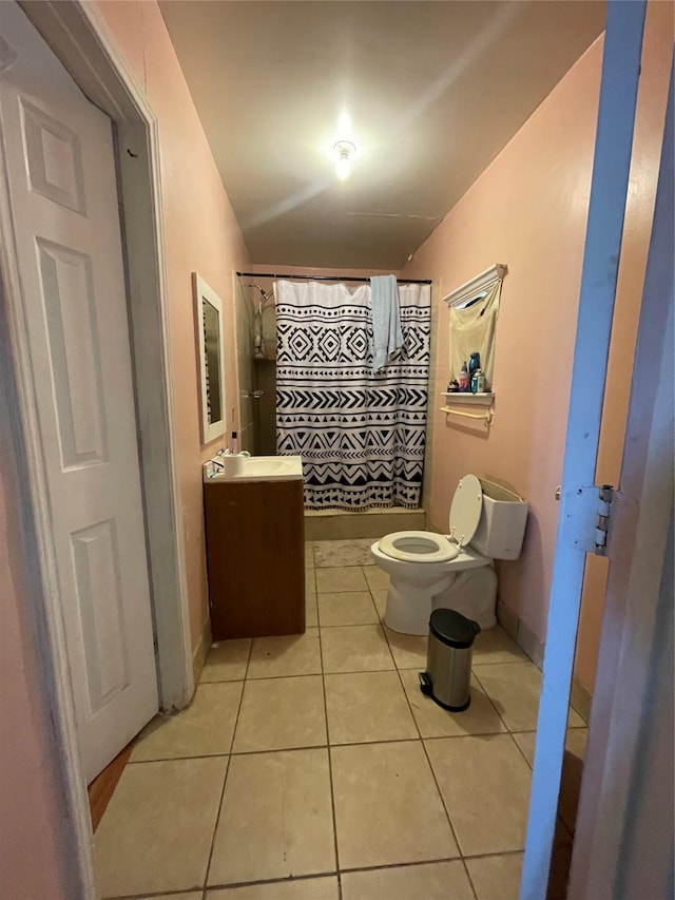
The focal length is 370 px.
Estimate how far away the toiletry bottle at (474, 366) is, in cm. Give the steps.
Edges: (472, 352), (472, 378)
Physical size ≈ 15.4 cm
Size in the image = 378 - 352 = 26 px
Depth = focal length * physical size / size in the image = 370 * 15.4 / 26 = 219.2 cm
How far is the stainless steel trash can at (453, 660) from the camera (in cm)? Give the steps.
Edges: (455, 611), (441, 708)
Physical size ≈ 37.8 cm
Size in the image = sqrt((455 - 441)^2 + (708 - 611)^2) = 98 px
Depth = focal length * physical size / size in the image = 370 * 37.8 / 98 = 142.7 cm
